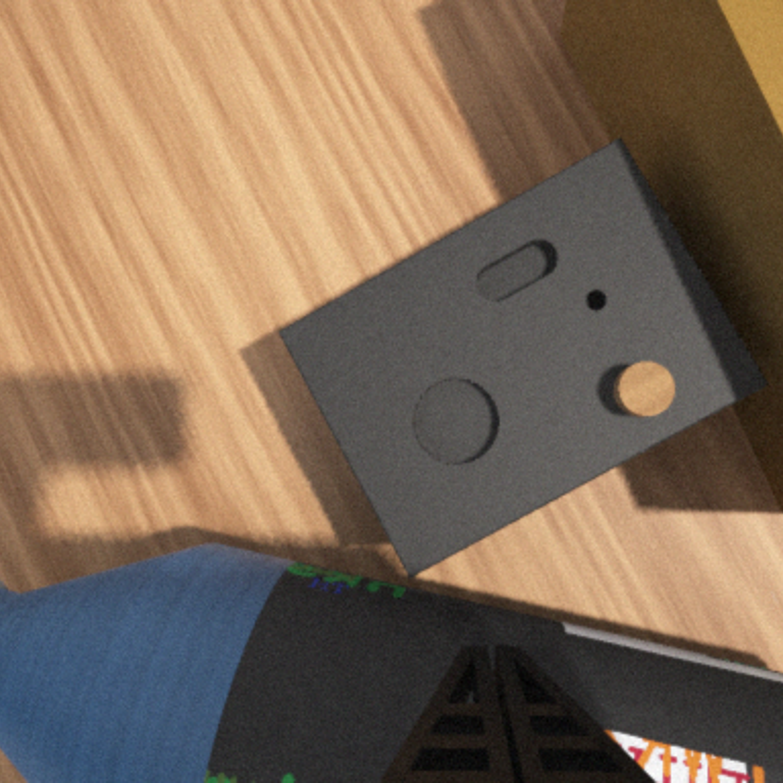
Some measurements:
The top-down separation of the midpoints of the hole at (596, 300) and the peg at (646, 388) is 0.020 meters.
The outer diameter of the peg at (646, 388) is 0.010 meters.
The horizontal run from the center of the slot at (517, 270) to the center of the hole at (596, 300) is 0.017 meters.
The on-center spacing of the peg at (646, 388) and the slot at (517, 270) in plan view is 0.034 meters.
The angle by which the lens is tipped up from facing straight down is 8 deg.
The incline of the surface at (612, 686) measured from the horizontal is 58 deg.
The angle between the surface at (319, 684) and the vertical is 53 deg.
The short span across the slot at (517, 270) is 0.008 meters.
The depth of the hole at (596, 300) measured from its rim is 0.006 meters.
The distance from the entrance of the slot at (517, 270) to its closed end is 0.005 meters.
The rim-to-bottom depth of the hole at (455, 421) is 0.003 meters.
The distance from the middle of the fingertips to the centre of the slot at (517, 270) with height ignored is 0.063 meters.
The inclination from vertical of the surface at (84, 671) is 55 deg.
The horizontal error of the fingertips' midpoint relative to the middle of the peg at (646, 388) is 0.048 meters.
